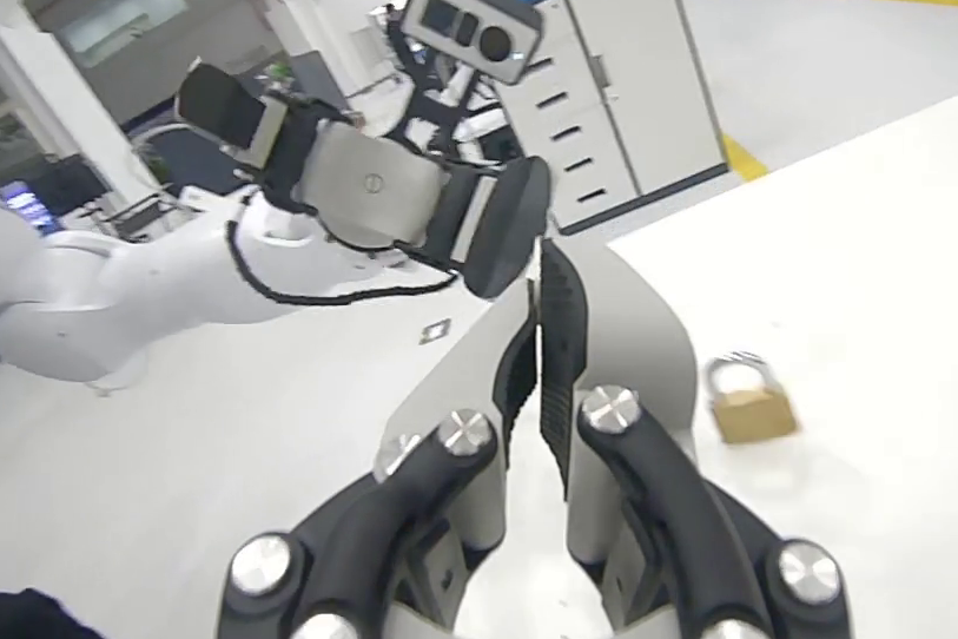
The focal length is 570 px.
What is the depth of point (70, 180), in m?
3.810
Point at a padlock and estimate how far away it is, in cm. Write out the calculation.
Location: (752, 401)
Opposite edges: (711, 410), (782, 386)
Size in the image = sqrt((782 - 711)^2 + (410 - 386)^2) = 75 px
Actual size ≈ 4.1 cm
Distance = focal length * actual size / size in the image = 570 * 4.1 / 75 = 31.2 cm
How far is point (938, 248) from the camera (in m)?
0.380
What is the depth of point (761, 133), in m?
2.455
